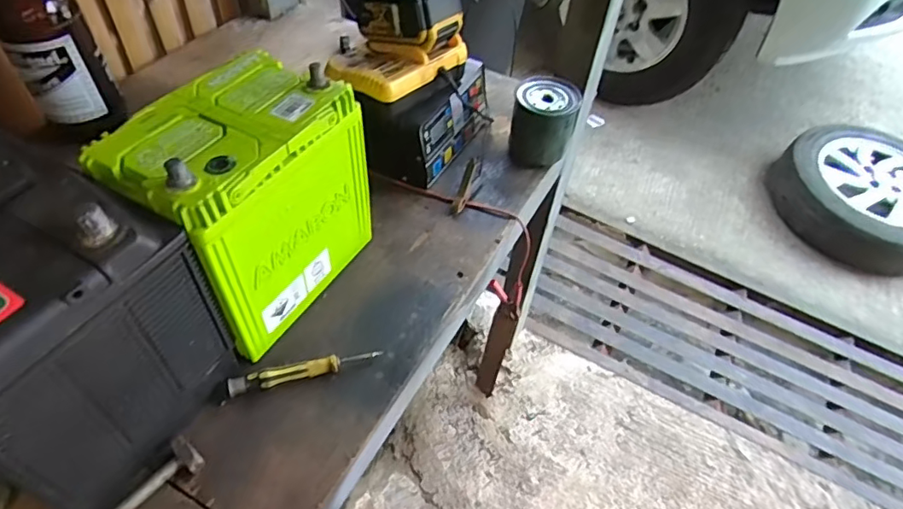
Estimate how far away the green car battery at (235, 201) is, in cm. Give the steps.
Opposite edges: (145, 106), (312, 304)
Physical size parallel to the image plane ≈ 24.3 cm
Size in pixels = √((312 − 145)² + (304 − 106)²) = 259 px
Focal length ≈ 550 px
Distance from the camera = focal length × physical size / size in pixels = 550 × 24.3 / 259 = 51.6 cm
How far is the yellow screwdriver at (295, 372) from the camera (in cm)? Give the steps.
Opposite edges: (227, 388), (382, 351)
Physical size parallel to the image plane ≈ 14.8 cm
Size in pixels = √((382 − 227)² + (388 − 351)²) = 159 px
Distance from the camera = focal length × physical size / size in pixels = 550 × 14.8 / 159 = 51.2 cm
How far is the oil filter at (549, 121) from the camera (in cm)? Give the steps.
Opposite edges: (545, 75), (545, 167)
Physical size parallel to the image plane ≈ 12.0 cm
Size in pixels = 167 − 75 = 92 px
Distance from the camera = focal length × physical size / size in pixels = 550 × 12.0 / 92 = 71.7 cm
